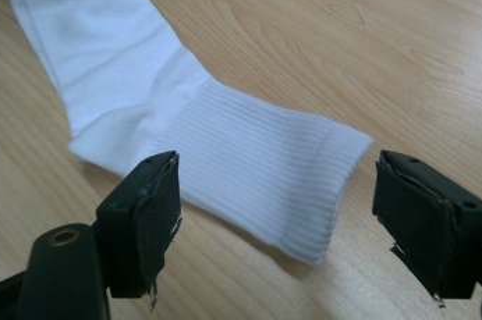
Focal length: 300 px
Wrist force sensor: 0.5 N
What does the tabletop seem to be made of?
It seems to be wood or a wood-look laminate.
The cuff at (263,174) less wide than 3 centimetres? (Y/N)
N
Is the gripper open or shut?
Open
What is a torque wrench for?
It tightens bolts or nuts to a set torque.
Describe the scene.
A white fabric item that looks like a sock, with a ribbed section, lies on a light brown surface with a wood grain. Two dark gripper fingers reach in from the left and right, with a gap between them.
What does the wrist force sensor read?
The wrist force sensor reads 0.5 N.
